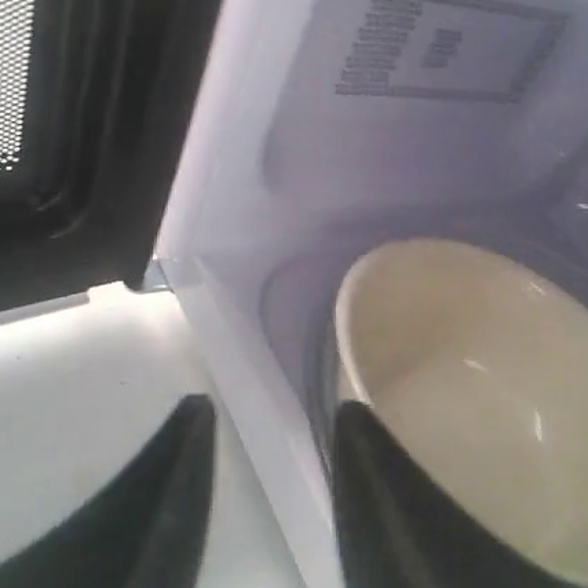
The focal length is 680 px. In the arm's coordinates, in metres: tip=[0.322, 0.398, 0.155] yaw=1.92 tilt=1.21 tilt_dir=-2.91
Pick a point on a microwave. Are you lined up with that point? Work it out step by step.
Microwave: at (236, 99)
Going straight down, the gripper lands: below the image
Error right in the image ≈ -0.007 m
Error up in the image ≈ 0.171 m
Image right, in the arm's axes = (cos(yaw), sin(yaw)) = (cos(1.92), sin(1.92)) = (-0.342, 0.940)
Image up, in the arm's axes = (-sin(yaw), cos(yaw)) = (-0.940, -0.342)
Move = error right * image right + error up * image up = -0.007 * (-0.342, 0.940) + 0.171 * (-0.940, -0.342) = (-0.158, -0.065) m
Goal = tip + move = (0.322, 0.398) + (-0.158, -0.065) = (0.164, 0.333) m
Length of the move = sqrt((-0.158)^2 + (-0.065)^2) = 0.171 m
Lined up (within 0.02 m)? 0.171 >= 0.02, so no
